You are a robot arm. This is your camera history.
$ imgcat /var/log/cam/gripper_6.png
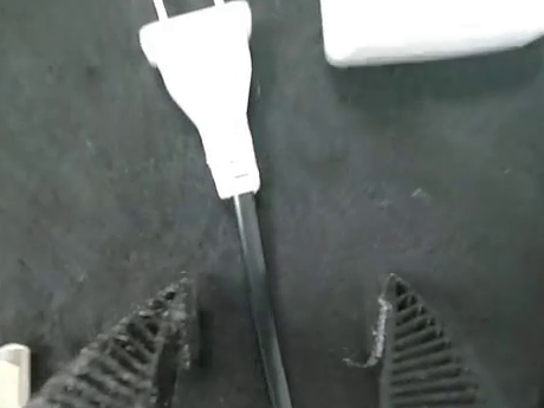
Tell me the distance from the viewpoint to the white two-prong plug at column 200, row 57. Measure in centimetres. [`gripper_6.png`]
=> 11.7 centimeters.
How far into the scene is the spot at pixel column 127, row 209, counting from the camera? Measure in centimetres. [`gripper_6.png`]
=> 12.5 centimeters.
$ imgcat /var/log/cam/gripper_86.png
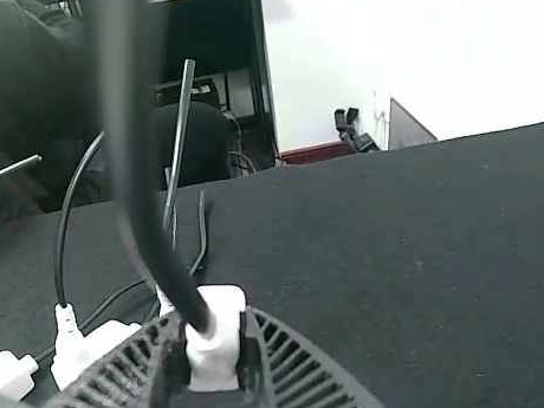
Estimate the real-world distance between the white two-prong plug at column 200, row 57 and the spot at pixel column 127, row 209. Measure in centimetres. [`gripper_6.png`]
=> 3.9 centimeters.
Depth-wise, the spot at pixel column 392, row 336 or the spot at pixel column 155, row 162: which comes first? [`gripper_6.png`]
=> The spot at pixel column 392, row 336.
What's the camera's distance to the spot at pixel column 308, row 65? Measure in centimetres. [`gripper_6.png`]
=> 12.7 centimeters.
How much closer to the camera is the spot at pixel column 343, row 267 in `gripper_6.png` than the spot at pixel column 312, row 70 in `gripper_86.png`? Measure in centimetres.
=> 126.0 centimeters.
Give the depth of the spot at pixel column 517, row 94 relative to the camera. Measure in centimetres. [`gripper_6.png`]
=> 13.0 centimeters.
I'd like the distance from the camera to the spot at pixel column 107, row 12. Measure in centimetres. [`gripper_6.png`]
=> 12.5 centimeters.
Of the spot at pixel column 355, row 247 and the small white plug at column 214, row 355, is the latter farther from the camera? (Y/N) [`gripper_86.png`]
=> N.
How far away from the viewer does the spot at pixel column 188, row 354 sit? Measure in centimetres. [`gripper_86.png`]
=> 11.7 centimeters.
